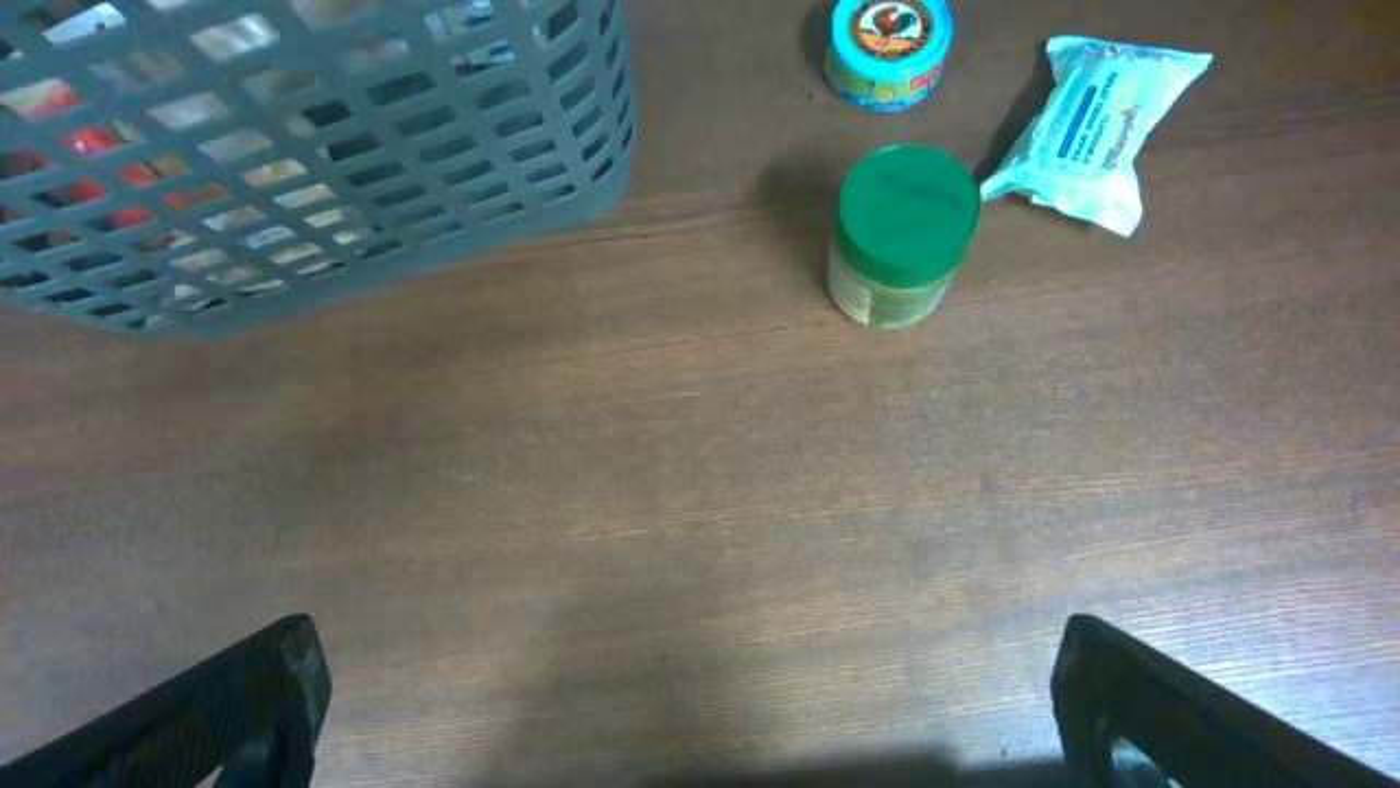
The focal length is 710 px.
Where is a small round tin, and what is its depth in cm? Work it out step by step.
Pixel: (891, 33)
Opposite edges: (827, 55), (946, 55)
Apparent size = 946 - 827 = 119 px
Physical size: about 6.9 cm
Depth = focal length * physical size / apparent size = 710 * 6.9 / 119 = 41.2 cm
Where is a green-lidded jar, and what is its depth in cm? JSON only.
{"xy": [911, 200], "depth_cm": 33.7}
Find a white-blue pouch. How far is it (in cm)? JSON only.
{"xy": [1121, 79], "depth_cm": 39.6}
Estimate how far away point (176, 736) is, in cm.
6.8
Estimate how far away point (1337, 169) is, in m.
0.404
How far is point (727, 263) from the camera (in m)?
0.432
